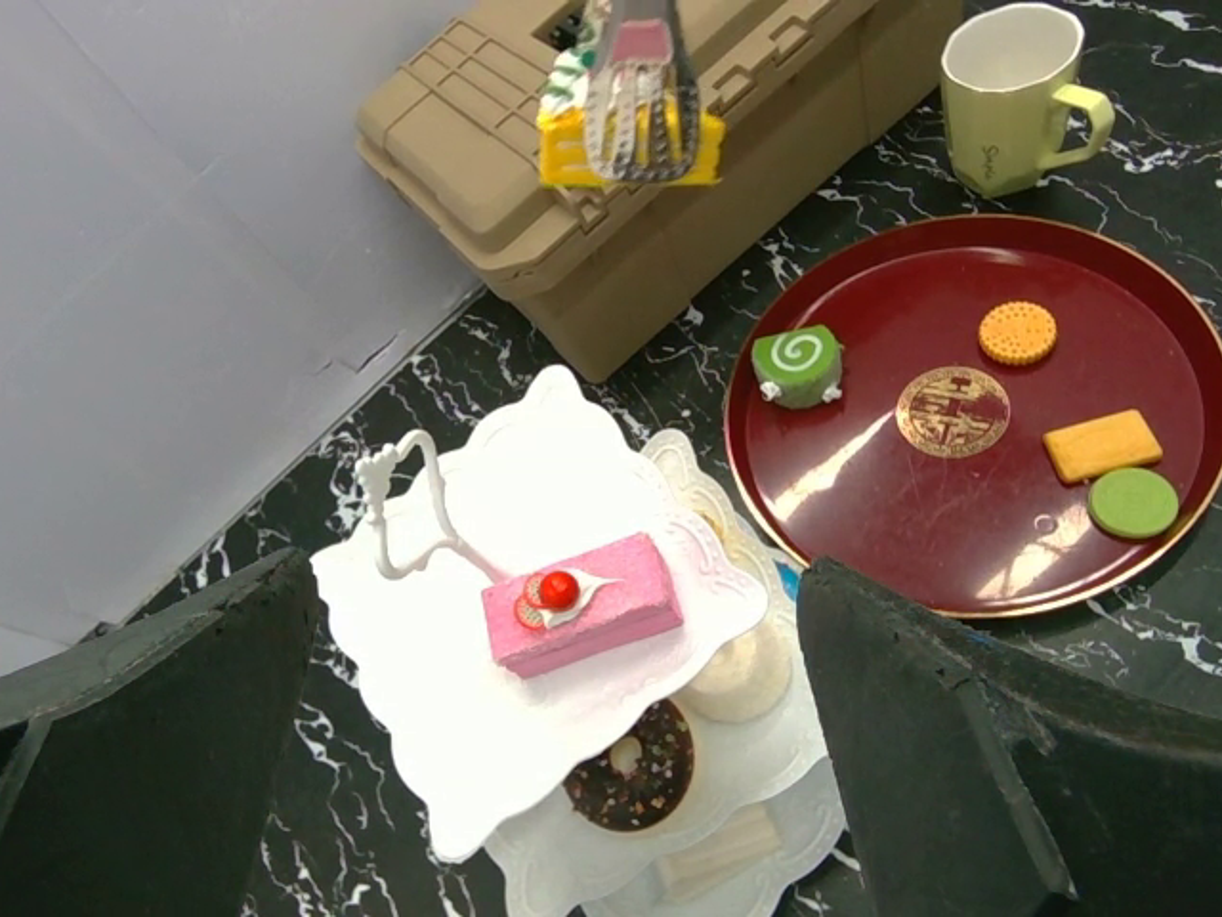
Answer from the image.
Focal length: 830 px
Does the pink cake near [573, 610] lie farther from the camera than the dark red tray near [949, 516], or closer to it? closer
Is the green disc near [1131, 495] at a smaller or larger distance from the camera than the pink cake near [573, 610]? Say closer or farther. farther
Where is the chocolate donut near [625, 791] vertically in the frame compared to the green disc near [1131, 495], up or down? down
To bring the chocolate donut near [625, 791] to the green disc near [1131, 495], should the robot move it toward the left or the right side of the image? right
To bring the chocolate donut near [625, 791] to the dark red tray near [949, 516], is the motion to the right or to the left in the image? right
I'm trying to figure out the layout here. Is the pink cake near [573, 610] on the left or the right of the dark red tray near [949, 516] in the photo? left
